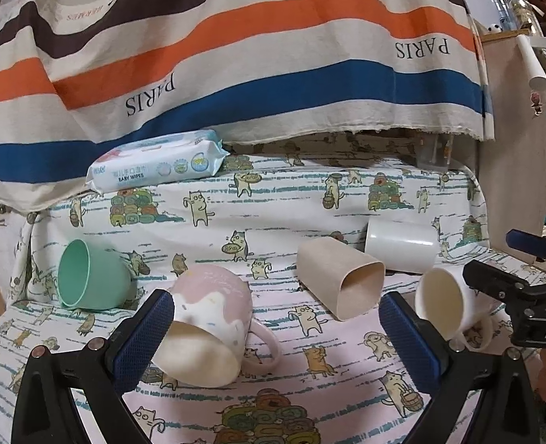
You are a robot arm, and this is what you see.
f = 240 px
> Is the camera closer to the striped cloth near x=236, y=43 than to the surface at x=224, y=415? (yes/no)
no
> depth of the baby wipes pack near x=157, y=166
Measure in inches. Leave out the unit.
11.8
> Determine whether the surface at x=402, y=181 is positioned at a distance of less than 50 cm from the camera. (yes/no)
yes
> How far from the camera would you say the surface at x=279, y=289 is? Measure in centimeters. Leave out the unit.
32.4
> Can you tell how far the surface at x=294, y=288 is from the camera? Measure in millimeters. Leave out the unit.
328
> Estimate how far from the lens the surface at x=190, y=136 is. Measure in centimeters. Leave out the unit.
34.0
